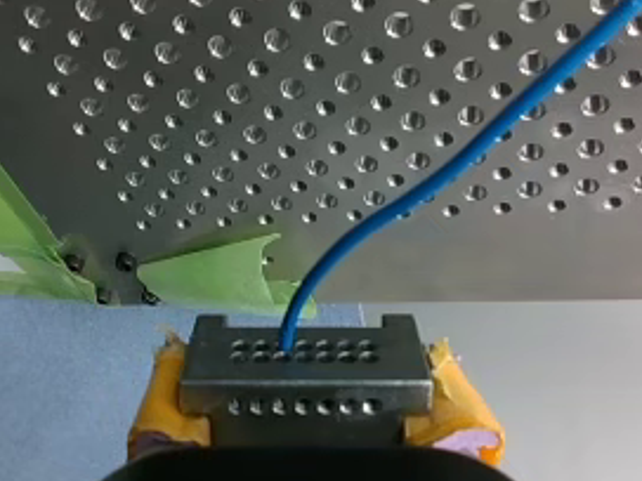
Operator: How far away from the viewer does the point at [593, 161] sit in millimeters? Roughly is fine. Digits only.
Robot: 268
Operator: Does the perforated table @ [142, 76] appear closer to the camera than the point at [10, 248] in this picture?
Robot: Yes.
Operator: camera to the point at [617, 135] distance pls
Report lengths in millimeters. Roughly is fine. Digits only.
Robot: 257
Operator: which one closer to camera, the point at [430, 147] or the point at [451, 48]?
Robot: point at [451, 48]
